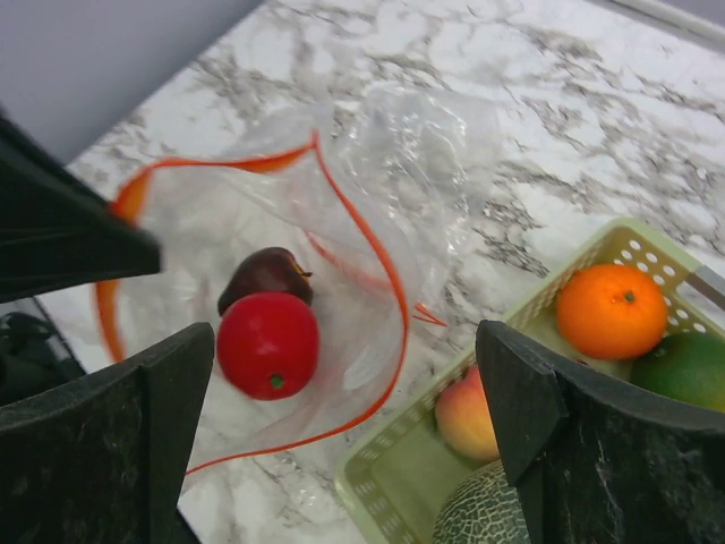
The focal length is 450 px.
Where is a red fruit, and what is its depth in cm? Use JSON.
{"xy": [267, 337], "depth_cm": 29.4}
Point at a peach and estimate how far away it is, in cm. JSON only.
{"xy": [461, 407], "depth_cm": 31.8}
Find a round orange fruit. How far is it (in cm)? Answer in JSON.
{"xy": [610, 305], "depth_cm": 31.7}
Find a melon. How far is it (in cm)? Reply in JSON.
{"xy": [482, 512], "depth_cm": 25.2}
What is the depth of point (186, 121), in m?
0.57
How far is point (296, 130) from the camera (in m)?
0.53
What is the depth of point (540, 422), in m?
0.10
